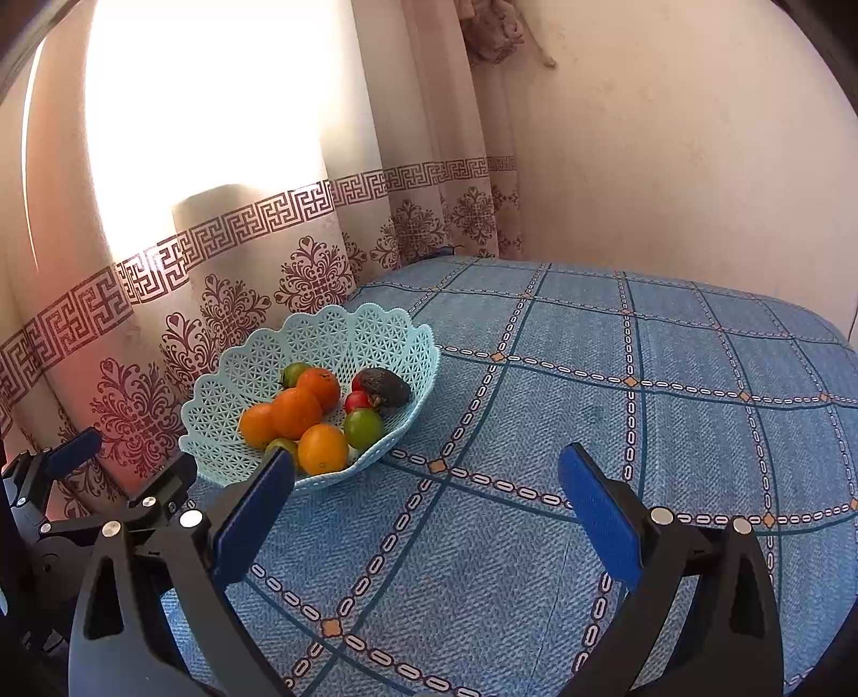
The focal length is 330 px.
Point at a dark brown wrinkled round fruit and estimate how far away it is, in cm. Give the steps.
Location: (385, 388)
Edges: (362, 370), (402, 405)
Size in pixels = √((402 - 362)² + (405 - 370)²) = 53 px
Actual size ≈ 4.0 cm
Distance = focal length · actual size / size in pixels = 330 · 4.0 / 53 = 24.9 cm
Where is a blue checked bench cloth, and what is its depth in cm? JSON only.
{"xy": [448, 570], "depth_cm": 15.5}
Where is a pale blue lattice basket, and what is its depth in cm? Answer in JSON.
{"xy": [344, 342], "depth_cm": 32.6}
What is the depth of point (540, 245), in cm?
108.2
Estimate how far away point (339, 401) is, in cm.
28.8
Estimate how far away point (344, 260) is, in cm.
47.4
